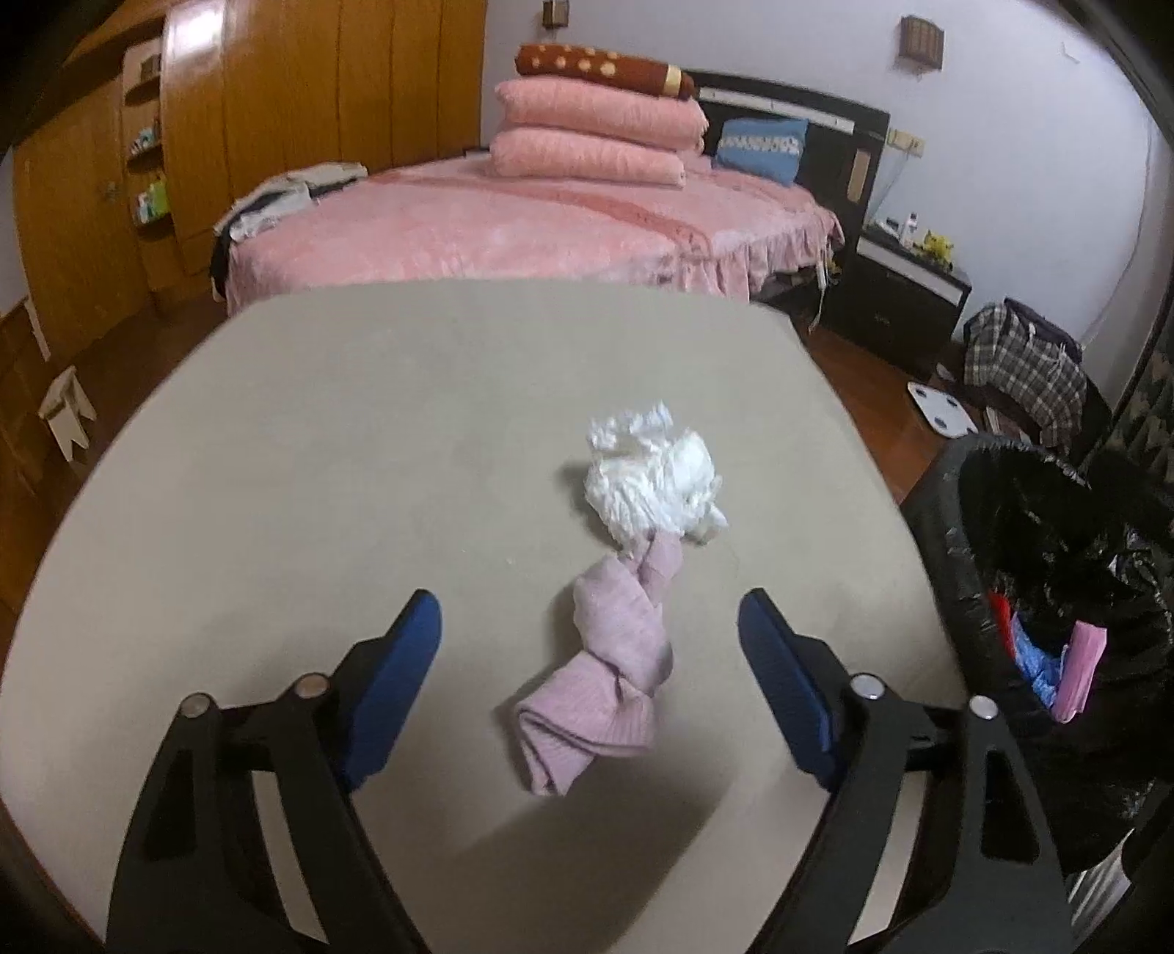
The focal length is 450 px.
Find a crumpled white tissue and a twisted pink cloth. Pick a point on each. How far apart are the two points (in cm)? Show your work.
Crumpled white tissue: pixel (653, 477), depth ≈ 18.5 cm
Twisted pink cloth: pixel (609, 675), depth ≈ 13.2 cm
Difference across the image ≈ 6.5 cm
Depth difference = 18.5 − 13.2 = 5.3 cm
Total distance = √(difference across the image² + depth difference²) = √(6.5² + 5.3²) = 8.4 cm
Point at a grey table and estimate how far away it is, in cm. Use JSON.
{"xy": [367, 440], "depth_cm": 22.6}
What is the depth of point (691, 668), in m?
0.15
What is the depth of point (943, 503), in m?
0.20
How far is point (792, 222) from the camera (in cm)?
117.4
